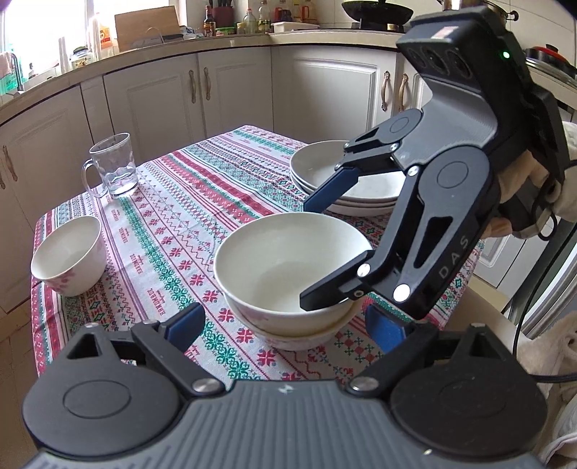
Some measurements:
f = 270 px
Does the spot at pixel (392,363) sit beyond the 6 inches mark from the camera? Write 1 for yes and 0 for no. 0
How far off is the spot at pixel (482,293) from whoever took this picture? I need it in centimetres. 77.3
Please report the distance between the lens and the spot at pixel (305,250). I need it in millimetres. 224
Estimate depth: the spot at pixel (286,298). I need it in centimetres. 20.6
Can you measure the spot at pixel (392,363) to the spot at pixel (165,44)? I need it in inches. 41.8
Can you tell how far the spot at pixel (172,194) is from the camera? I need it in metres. 0.400
